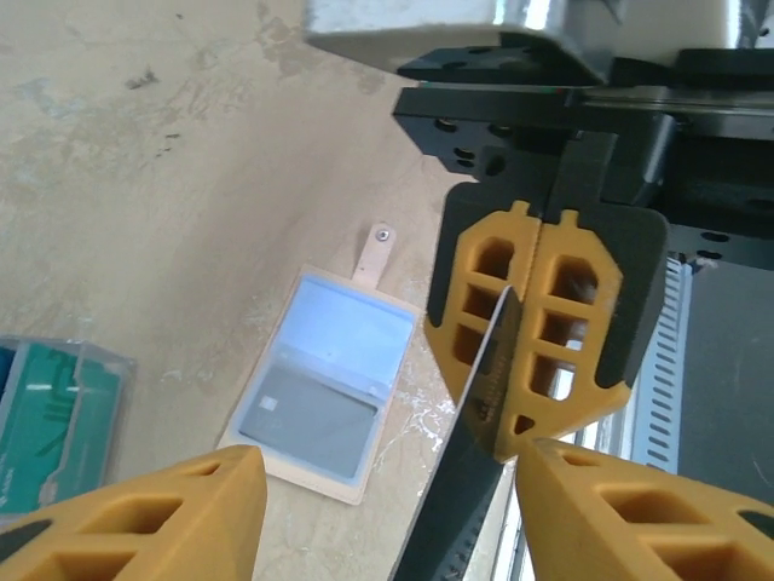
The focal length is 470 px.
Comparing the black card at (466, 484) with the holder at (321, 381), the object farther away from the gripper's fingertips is the holder.
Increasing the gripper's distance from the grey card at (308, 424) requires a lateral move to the right.
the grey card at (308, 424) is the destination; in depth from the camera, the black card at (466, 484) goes farther
